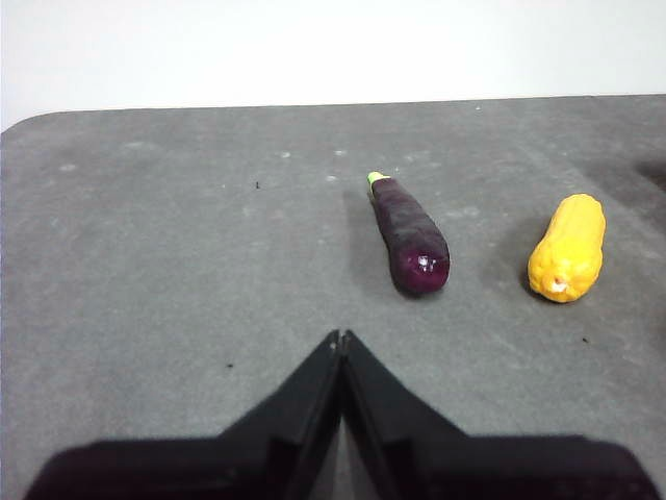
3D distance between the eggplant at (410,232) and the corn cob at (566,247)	10.2 cm
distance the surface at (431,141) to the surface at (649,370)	38.0 cm
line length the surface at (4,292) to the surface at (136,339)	12.1 cm
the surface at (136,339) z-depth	29.8 cm
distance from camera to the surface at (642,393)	26.1 cm
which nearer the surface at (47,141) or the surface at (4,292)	the surface at (4,292)
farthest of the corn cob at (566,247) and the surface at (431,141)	the surface at (431,141)
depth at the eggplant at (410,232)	33.2 cm
